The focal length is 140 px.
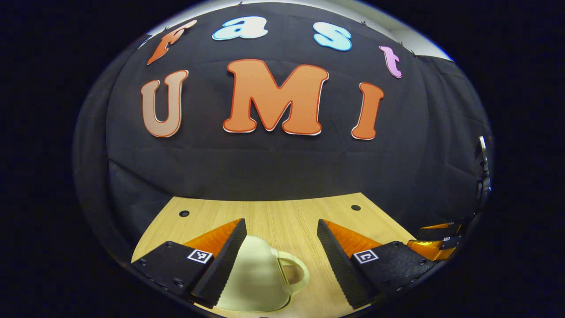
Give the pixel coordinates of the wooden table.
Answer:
(287,221)

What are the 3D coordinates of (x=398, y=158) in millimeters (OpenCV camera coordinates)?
(377, -12, 341)

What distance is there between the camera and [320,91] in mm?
311

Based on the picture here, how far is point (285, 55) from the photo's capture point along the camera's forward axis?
0.274 meters

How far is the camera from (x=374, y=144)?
34.7 centimetres

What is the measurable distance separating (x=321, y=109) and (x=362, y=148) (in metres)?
0.173

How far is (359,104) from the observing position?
0.303 meters

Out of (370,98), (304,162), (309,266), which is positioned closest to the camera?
(309,266)

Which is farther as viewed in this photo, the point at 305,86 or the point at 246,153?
the point at 246,153

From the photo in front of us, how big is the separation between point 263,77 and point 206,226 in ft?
1.698

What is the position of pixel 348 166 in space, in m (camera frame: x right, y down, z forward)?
(0.202, 0.016, 0.399)

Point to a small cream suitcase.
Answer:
[254, 278]

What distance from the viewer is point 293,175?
1.505 ft

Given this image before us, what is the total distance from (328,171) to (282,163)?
0.146m

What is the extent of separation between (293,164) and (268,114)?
0.187 metres

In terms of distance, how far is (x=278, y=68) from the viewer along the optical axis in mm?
298

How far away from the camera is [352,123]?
335 millimetres

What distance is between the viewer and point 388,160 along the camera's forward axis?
0.356 m

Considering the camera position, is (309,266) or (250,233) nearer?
(309,266)
